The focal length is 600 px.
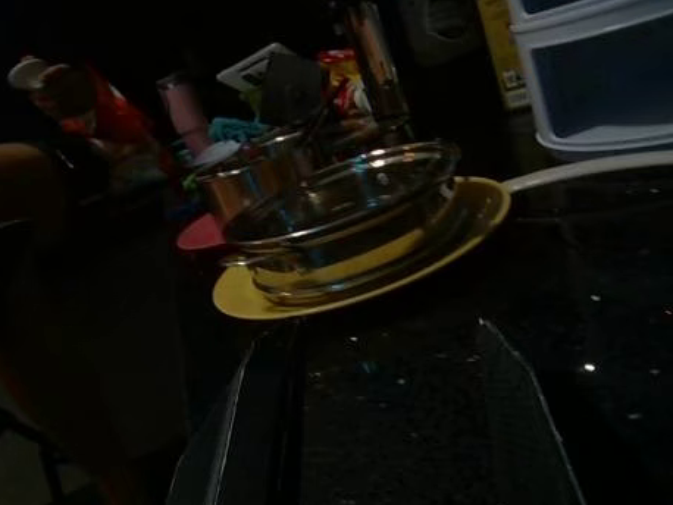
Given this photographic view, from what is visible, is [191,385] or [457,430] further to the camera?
[191,385]

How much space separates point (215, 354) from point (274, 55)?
0.870 metres

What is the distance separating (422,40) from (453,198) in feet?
1.260

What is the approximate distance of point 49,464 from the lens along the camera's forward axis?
43.11 inches

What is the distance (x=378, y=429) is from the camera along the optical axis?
239 mm

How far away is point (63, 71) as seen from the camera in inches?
42.82

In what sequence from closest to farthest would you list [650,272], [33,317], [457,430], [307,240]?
[457,430] < [650,272] < [307,240] < [33,317]

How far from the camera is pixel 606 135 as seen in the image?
45.3cm

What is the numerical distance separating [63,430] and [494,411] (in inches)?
37.81

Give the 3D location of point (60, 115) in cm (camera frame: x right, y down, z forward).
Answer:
(-52.1, -26.1, 112.0)

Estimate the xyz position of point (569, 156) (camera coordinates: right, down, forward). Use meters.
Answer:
(0.186, -0.077, 0.470)

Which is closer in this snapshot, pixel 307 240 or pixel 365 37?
pixel 307 240

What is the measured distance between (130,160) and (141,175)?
5.4 cm

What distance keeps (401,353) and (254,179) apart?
332mm

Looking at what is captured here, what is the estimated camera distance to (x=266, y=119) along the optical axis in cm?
112.5

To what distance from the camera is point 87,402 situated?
36.50 inches

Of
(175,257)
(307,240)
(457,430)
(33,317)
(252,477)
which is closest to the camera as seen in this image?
(252,477)

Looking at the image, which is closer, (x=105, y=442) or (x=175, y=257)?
(x=175, y=257)

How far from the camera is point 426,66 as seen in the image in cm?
71.7

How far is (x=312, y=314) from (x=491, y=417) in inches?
9.92

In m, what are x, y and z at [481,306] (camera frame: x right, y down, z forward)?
(0.073, 0.027, 0.301)

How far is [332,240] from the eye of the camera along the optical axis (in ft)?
1.155

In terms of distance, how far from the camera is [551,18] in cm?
42.6
